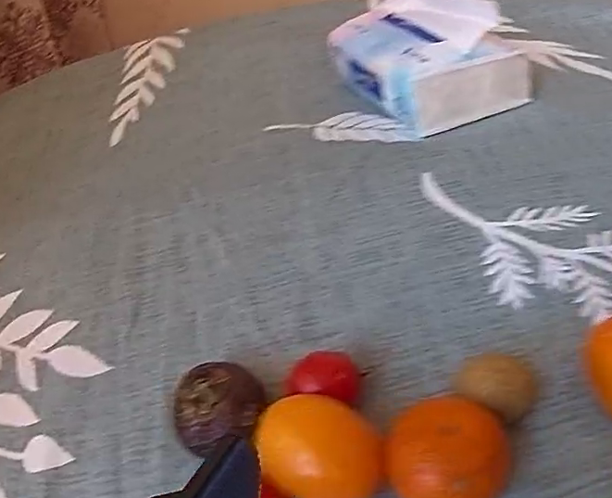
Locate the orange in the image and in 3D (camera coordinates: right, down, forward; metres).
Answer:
(448, 457), at (0.040, 0.062, 0.158)

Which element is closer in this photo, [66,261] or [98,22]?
[66,261]

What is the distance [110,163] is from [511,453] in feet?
1.12

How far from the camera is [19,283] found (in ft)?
1.04

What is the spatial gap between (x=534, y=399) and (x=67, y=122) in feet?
1.47

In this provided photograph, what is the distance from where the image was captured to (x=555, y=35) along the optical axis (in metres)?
0.45

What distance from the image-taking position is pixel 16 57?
0.73m

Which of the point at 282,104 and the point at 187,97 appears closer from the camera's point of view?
the point at 282,104

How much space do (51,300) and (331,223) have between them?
165 millimetres

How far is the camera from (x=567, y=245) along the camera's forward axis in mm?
253

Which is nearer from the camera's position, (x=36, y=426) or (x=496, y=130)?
(x=36, y=426)

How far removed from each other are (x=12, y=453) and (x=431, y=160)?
27.2 centimetres

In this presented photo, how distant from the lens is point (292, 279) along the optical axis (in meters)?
0.28

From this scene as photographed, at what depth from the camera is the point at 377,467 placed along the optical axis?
6.70 inches

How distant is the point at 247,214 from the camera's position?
319 millimetres

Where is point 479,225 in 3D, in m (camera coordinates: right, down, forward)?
(0.086, -0.012, 0.276)

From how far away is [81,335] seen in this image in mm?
275

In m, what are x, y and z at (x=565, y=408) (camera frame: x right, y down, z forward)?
(0.094, 0.060, 0.189)
